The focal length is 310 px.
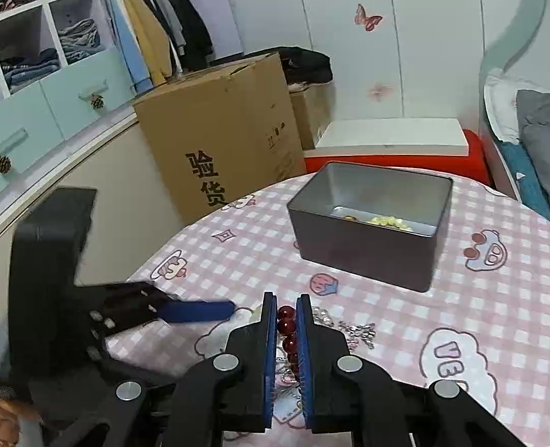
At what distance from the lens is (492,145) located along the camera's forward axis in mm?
1004

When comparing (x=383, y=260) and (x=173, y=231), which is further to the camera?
(x=173, y=231)

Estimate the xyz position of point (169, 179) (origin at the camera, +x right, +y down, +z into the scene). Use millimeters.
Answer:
(-398, -165, 1132)

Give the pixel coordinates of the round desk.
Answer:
(514, 326)

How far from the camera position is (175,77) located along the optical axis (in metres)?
1.176

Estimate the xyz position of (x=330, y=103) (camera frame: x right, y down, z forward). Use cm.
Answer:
(26.7, -58.5, 143.9)

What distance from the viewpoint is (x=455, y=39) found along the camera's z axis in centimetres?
100.8

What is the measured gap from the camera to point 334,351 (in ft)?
0.287

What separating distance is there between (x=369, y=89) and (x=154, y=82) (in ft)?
3.101

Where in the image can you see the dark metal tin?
[369,226]

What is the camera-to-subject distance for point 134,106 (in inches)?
37.52

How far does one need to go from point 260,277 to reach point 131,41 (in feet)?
3.655

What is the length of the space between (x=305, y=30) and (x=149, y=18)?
0.695 meters

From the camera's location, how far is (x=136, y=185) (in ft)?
3.440

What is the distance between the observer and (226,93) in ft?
2.642

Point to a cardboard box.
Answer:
(224, 138)

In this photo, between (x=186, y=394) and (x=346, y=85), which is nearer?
(x=186, y=394)

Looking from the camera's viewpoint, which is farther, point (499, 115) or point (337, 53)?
point (337, 53)

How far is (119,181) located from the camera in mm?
980

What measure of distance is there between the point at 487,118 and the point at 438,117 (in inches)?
10.32
